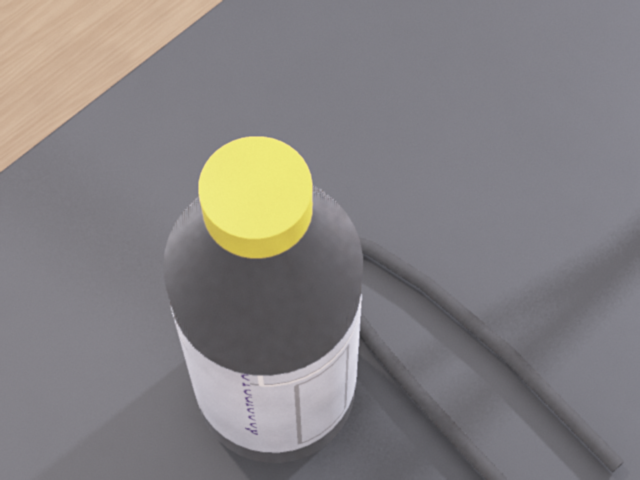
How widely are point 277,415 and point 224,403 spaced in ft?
0.06

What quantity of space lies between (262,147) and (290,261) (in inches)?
1.31

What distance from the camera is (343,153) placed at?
1.867 ft

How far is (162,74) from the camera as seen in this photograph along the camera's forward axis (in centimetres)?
58.4

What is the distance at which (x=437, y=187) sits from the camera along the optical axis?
563 millimetres

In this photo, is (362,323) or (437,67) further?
(437,67)

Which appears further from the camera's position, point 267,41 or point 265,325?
point 267,41

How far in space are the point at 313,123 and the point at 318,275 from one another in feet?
0.61

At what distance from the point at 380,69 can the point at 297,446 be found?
0.556 feet

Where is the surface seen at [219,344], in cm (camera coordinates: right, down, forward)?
(-2.9, 3.0, 40.9)

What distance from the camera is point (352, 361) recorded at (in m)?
0.47

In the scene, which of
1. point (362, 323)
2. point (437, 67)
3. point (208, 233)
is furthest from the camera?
point (437, 67)

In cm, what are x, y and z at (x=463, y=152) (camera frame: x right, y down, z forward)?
(5.8, -3.5, 56.9)

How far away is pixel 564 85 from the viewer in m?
0.58

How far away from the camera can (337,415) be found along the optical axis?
1.638 feet

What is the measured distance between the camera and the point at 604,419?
0.52 m

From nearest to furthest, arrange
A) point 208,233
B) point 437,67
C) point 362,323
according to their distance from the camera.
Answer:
point 208,233 < point 362,323 < point 437,67

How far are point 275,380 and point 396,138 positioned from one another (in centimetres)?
17.1

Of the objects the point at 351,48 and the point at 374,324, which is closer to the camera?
the point at 374,324

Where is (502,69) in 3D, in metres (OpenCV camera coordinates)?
(0.076, -0.071, 0.585)

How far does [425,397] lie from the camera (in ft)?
1.70

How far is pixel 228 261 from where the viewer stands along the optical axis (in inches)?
15.29

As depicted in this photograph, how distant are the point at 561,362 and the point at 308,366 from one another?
0.14 m
